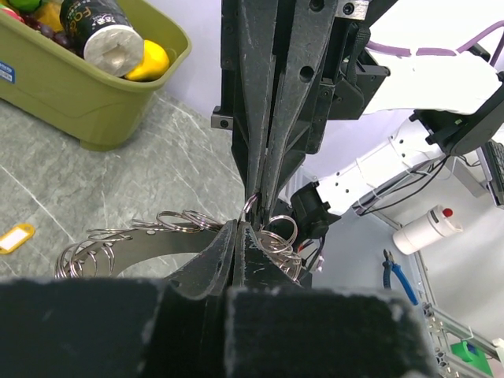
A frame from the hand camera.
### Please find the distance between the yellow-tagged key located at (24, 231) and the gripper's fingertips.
371 millimeters in a straight line.

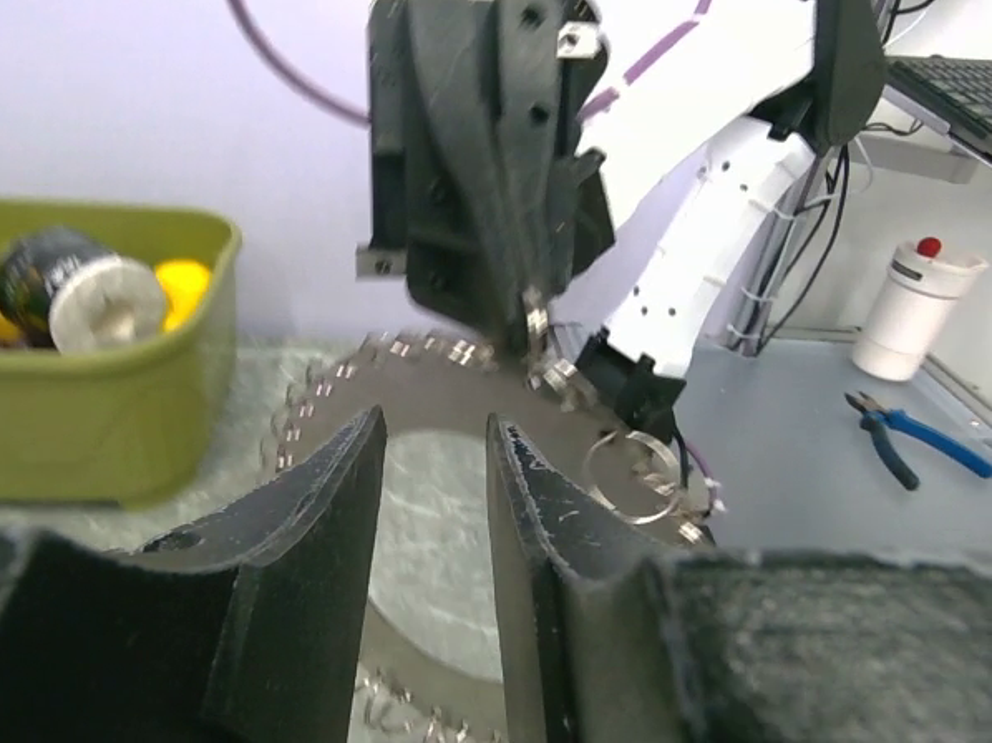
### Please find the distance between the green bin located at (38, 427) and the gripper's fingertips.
420 millimeters in a straight line.

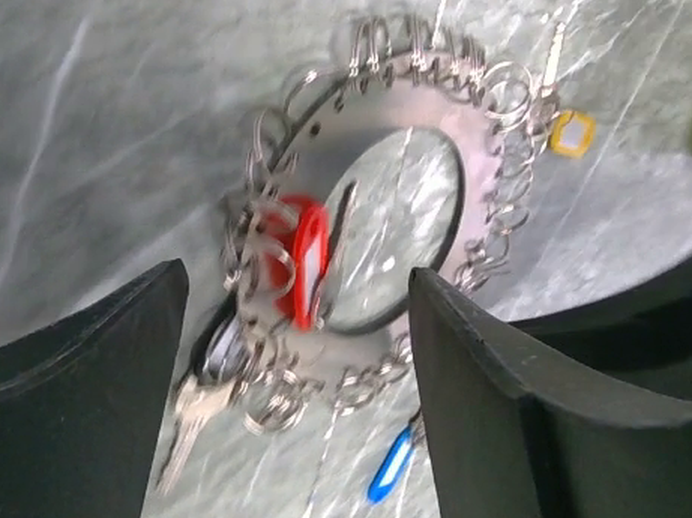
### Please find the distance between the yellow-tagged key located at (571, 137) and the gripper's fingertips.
208 millimeters in a straight line.

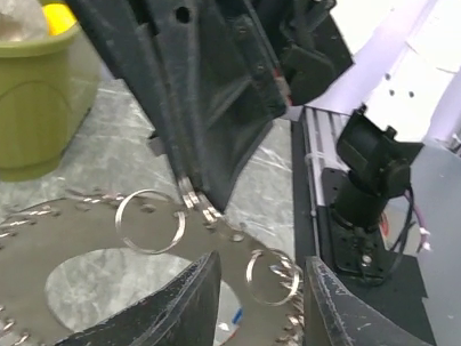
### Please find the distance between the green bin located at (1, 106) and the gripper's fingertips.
387 millimeters in a straight line.

